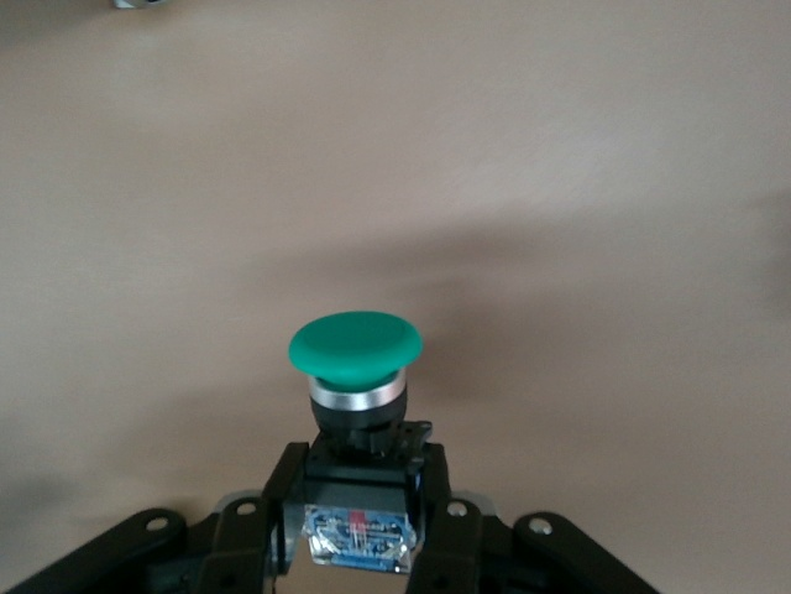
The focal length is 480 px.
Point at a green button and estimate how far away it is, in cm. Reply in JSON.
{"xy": [350, 349], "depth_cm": 13.7}
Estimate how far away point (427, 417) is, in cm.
35.1
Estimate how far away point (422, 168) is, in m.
0.319
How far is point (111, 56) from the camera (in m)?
0.345
